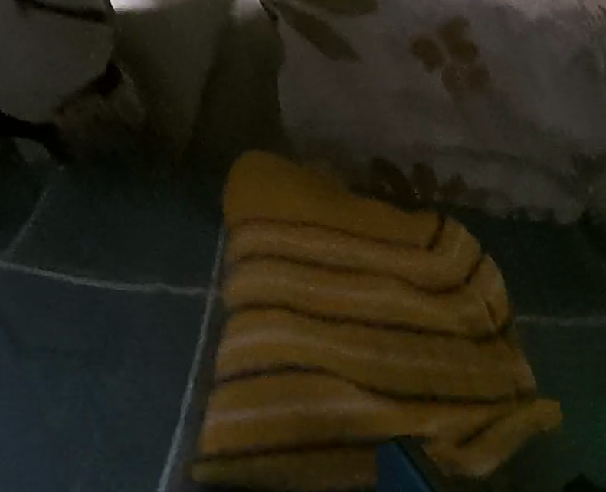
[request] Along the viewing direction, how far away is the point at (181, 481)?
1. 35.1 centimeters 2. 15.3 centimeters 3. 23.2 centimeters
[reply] 3
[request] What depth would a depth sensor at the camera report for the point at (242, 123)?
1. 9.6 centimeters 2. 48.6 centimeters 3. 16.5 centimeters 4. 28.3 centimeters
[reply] 2
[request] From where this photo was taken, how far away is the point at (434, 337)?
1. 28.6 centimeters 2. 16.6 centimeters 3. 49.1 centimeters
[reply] 1
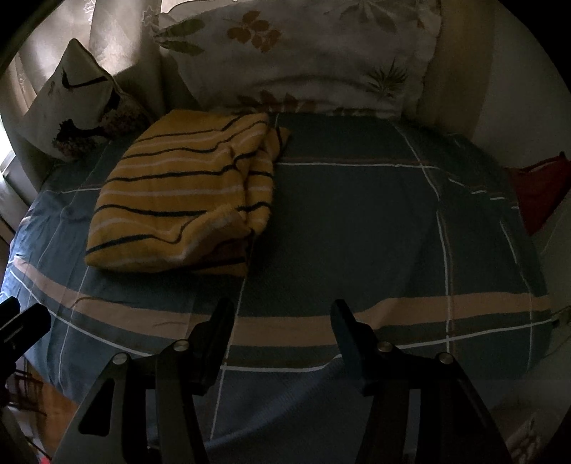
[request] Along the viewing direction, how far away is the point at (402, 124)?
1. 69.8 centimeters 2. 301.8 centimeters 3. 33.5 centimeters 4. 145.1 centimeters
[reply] 3
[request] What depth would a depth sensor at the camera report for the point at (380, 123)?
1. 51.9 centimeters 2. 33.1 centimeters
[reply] 2
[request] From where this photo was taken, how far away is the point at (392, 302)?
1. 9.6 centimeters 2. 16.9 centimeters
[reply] 2
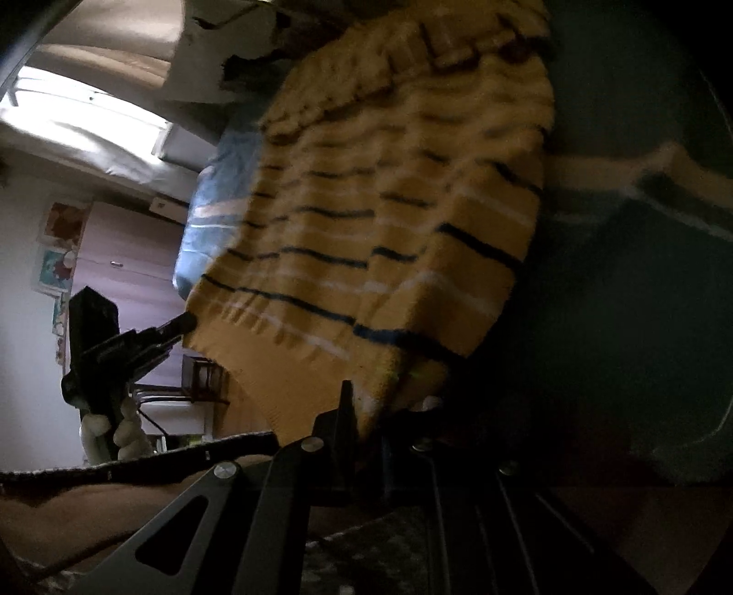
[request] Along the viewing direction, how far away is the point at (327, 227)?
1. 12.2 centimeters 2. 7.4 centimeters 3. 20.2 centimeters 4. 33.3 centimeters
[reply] 3
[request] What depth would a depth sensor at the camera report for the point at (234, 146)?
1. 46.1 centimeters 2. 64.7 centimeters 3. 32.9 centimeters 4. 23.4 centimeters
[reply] 1
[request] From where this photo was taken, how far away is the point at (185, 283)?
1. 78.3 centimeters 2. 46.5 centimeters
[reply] 2
